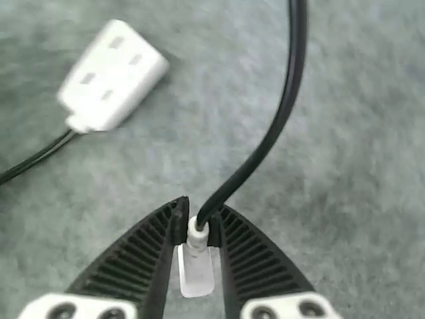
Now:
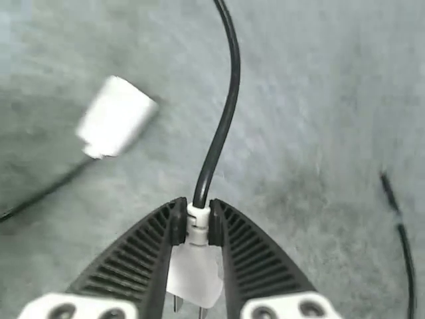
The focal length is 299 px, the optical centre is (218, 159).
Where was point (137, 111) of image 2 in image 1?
[139, 72]
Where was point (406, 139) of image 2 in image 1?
out of view
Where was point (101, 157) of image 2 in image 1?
[88, 132]
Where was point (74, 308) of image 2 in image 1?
on the gripper
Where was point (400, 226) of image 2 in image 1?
out of view
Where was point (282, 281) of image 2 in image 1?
on the gripper
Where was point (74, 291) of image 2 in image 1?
on the gripper
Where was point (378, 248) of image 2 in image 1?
out of view
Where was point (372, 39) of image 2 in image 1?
out of view
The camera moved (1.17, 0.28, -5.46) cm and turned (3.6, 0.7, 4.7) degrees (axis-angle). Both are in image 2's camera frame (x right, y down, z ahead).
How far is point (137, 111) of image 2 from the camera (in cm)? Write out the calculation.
Same point in image 1: (139, 72)
Lens distortion: small
With the camera's turn undone = (139, 72) rotated by (-3.6, -0.7, -4.7) degrees = (130, 99)
Disparity in y = 99 - 111 = -12 px
Pixels from centre = 99 - 159 = -60 px
Depth = (focal length · move down - pixels from centre · move ahead) / disparity = (299 · 0.28 - (-60) · (-5.46)) / (-12) = (83.72 - 327.6) / (-12) = -243.88 / (-12) = 20.3 cm
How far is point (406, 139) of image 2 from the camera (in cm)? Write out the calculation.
Same point in image 1: out of view, so can't triangulate
Depth ≈ 24.7 cm
